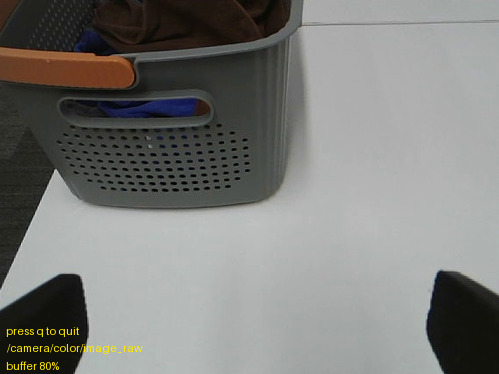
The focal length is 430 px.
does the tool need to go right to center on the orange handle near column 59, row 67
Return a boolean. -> False
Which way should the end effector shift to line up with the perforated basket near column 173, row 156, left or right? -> For the perforated basket near column 173, row 156, it's left.
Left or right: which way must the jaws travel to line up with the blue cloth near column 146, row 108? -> Left, I think.
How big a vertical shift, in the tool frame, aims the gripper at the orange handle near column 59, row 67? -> Nudge it 4.5 cm up.
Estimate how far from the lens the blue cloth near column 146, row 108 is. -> The blue cloth near column 146, row 108 sits about 43.8 cm away.
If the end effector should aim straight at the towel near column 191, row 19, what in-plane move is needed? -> 7.0 cm to the left and 7.9 cm up to line up with the towel near column 191, row 19.
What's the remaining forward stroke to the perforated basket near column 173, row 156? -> Close to 27.1 cm.
